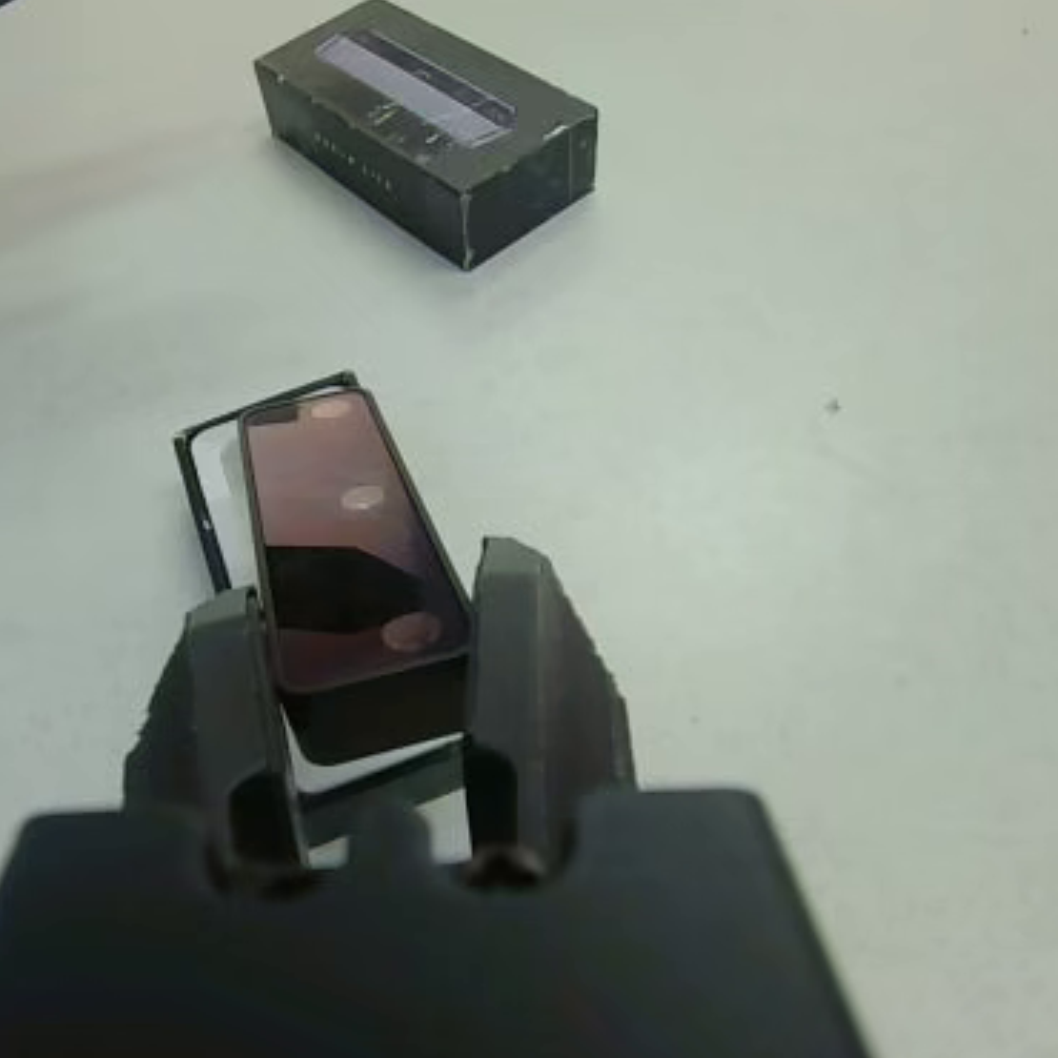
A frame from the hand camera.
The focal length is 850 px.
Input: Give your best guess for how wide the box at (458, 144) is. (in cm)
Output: 5.9 centimetres
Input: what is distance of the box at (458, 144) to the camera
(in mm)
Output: 245 millimetres
